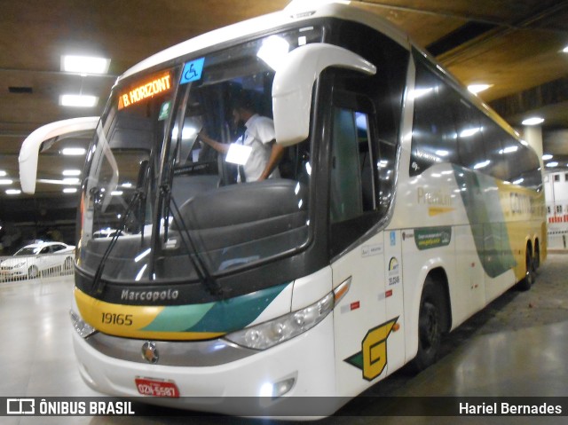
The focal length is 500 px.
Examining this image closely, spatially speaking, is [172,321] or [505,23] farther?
[505,23]

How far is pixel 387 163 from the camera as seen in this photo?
4.38 m

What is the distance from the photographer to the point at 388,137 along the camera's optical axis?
14.7ft

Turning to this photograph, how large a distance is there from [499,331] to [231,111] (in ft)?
17.5

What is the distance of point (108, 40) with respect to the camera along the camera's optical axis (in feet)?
30.0

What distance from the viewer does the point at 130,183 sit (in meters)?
4.45

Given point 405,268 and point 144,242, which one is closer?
point 144,242

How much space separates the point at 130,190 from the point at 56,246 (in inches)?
864

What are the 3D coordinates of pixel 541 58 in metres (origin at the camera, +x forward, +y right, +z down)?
(11.99, 6.21, -3.72)

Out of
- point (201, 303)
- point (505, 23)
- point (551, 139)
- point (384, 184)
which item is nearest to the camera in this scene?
point (201, 303)

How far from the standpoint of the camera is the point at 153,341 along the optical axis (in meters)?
3.56

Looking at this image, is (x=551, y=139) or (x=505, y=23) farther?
(x=551, y=139)

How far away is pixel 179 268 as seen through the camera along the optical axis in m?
3.59

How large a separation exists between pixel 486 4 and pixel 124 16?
618cm

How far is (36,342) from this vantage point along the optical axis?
7.93 m

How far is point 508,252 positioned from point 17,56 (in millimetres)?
9814

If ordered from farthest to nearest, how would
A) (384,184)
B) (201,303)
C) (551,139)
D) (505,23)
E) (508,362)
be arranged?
(551,139) > (505,23) > (508,362) > (384,184) > (201,303)

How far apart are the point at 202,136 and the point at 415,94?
7.43 ft

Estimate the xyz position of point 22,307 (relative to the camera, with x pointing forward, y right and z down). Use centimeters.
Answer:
(1190, -625, 227)

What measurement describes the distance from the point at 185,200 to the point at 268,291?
1.07 metres

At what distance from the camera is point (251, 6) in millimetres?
8203

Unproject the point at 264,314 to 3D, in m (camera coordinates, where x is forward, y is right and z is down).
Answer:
(3.29, -0.13, 0.68)

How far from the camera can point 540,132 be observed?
63.9 ft
